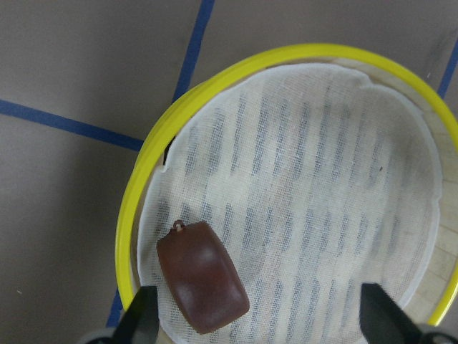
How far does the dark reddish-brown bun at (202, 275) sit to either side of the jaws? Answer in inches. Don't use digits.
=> left: one inch
